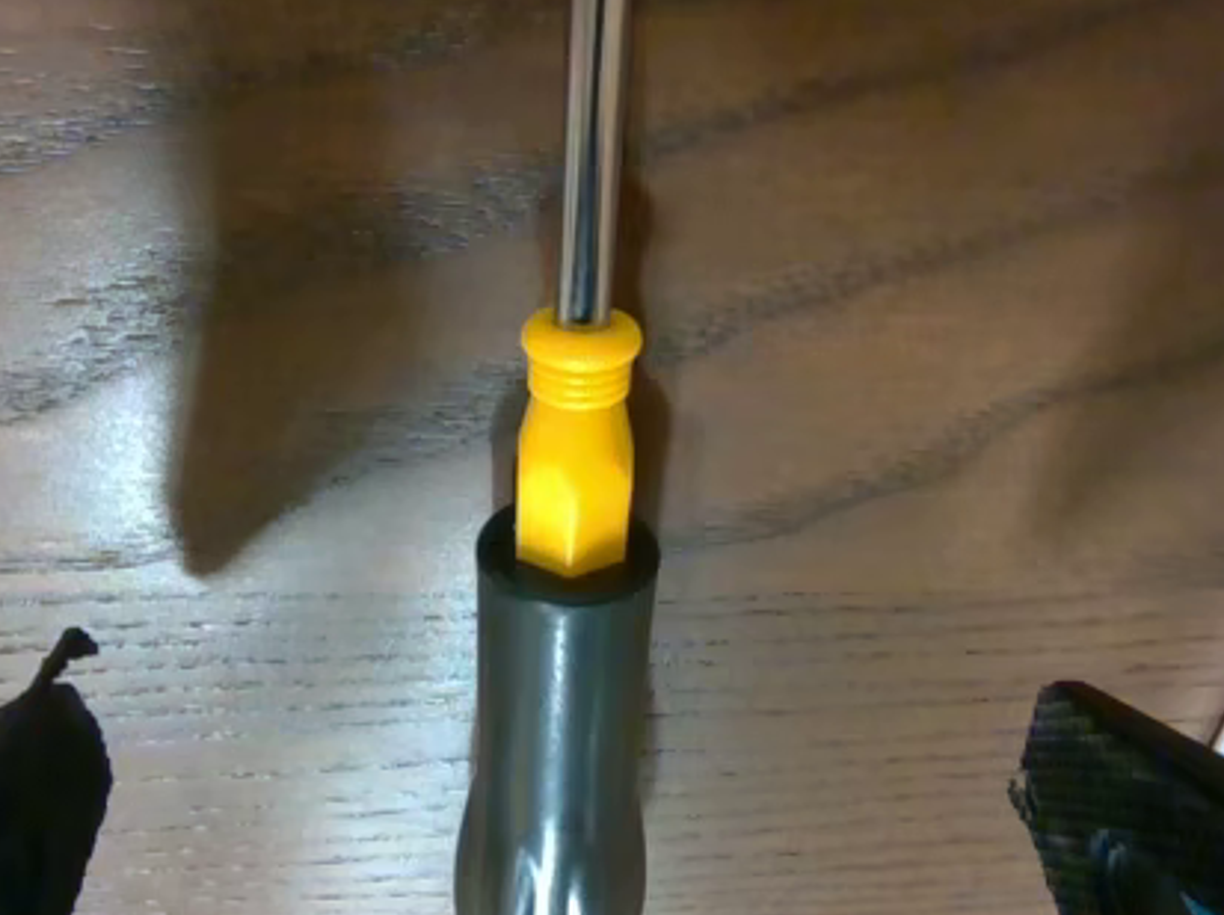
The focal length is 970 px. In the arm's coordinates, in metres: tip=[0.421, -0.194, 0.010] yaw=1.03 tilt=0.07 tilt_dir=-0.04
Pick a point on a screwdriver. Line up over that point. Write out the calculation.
Screwdriver: at (552, 863)
Where the gripper would land: (551, 739)
Gap right in the image ≈ 0.000 m
Gap up in the image ≈ -0.020 m
Image right, in the arm's axes = (cos(yaw), sin(yaw)) = (cos(1.03), sin(1.03)) = (0.515, 0.857)
Image up, in the arm's axes = (-sin(yaw), cos(yaw)) = (-0.857, 0.515)
Move = gap right * image right + gap up * image up = 0.000 * (0.515, 0.857) + (-0.020) * (-0.857, 0.515) = (0.017, -0.010) m
New position = tip + move = (0.421, -0.194) + (0.017, -0.010) = (0.438, -0.204) m
Distance to move = sqrt(0.017^2 + (-0.010)^2) = 0.01972 m
Lined up to begin with (within 0.02 m)? 0.01972 < 0.02, so yes
